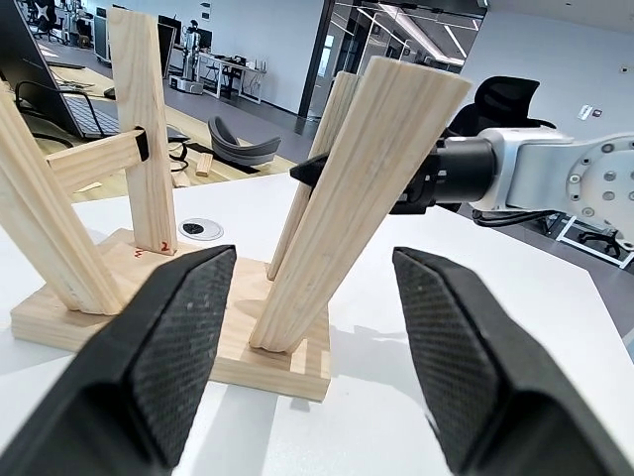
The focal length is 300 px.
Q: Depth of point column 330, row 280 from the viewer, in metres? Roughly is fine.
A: 0.18
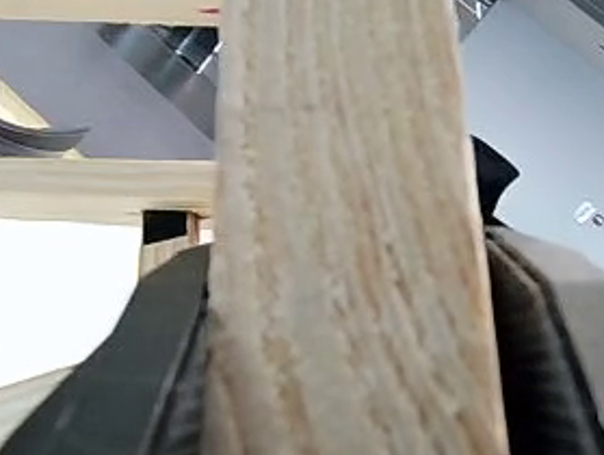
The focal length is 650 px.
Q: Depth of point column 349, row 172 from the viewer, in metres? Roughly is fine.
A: 0.08
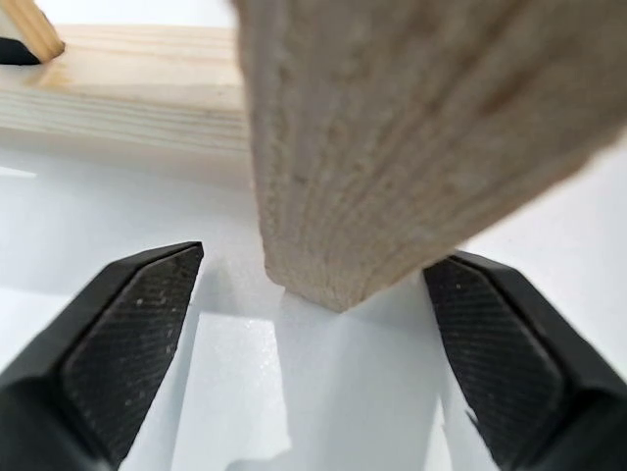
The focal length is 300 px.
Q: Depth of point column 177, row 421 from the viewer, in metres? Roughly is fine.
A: 0.09
